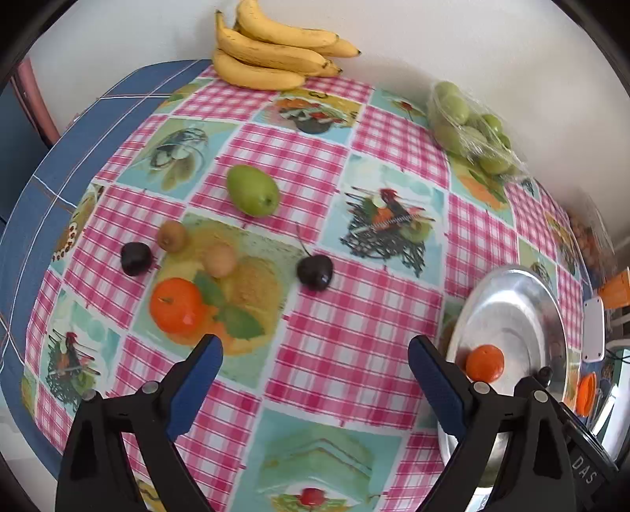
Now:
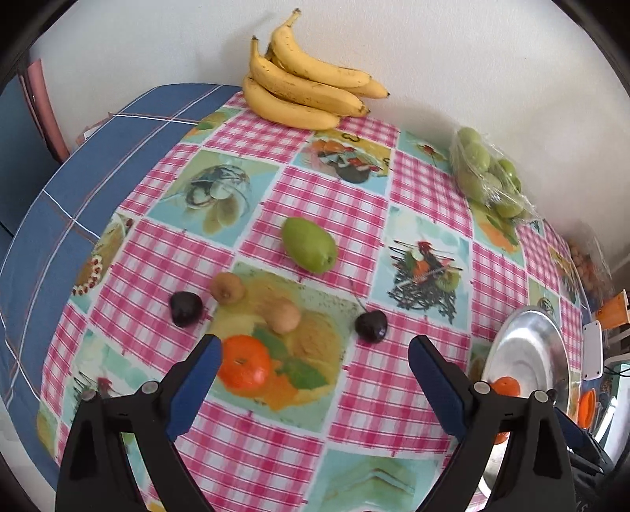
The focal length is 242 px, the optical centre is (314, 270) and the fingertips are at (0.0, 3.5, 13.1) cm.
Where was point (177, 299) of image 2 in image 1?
[128, 250]
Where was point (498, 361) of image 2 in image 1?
[478, 326]
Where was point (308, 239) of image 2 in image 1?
[246, 182]
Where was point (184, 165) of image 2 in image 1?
[153, 133]
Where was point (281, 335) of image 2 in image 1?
[219, 280]
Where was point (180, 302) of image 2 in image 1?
[132, 253]
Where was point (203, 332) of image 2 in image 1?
[152, 281]
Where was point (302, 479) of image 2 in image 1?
[239, 440]
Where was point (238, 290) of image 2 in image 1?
[179, 237]
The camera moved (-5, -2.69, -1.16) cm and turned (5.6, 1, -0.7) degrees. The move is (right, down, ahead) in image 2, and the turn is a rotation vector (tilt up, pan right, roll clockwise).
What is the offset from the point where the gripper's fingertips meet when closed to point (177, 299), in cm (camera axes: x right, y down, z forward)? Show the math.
In image 1: (128, 250)
Lens distortion: too large to triangulate
Depth: about 16.5 cm
Right of the camera: about -10.6 cm
Down from the camera: about 2.3 cm
Offset = (right, down, depth) - fingertips = (-10.6, 2.3, 16.5) - (0.0, 3.5, 13.1) = (-10.6, -1.2, 3.4) cm
Would the fingertips close on that exact spot? no
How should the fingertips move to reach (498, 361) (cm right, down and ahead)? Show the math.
In image 1: (478, 326)
Lens distortion: too large to triangulate
Depth: about 19.8 cm
Right of the camera: about 20.6 cm
Down from the camera: about 10.2 cm
Offset = (right, down, depth) - fingertips = (20.6, 10.2, 19.8) - (0.0, 3.5, 13.1) = (20.6, 6.7, 6.7) cm
Would the fingertips close on that exact spot? no
